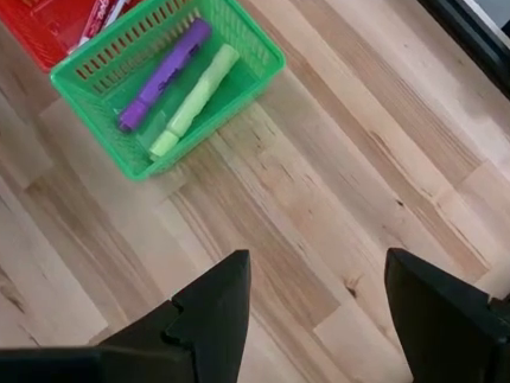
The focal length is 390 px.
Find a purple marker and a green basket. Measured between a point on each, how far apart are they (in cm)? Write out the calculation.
Purple marker: at (196, 36), depth ≈ 34.0 cm
Green basket: at (101, 77), depth ≈ 32.5 cm
Gap across the image ≈ 8.8 cm
Depth gap = 34.0 − 32.5 = 1.5 cm
Total distance = √(gap across the image² + depth gap²) = √(8.8² + 1.5²) = 8.9 cm
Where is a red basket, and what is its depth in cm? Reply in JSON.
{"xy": [43, 10], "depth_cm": 35.5}
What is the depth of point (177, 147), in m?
0.289
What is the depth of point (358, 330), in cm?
32.9
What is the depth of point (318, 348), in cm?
32.7
